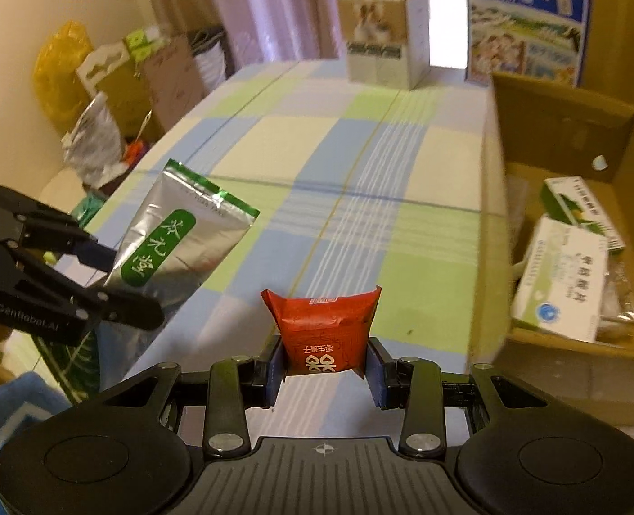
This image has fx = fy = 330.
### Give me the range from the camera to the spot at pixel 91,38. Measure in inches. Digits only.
47.1

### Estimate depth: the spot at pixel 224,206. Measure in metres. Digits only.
0.225

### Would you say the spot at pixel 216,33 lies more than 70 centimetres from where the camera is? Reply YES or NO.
YES.

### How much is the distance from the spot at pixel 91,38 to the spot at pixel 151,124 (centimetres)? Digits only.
86.5

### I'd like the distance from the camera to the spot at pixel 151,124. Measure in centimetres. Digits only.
111.2

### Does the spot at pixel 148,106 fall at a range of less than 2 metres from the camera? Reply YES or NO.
YES.

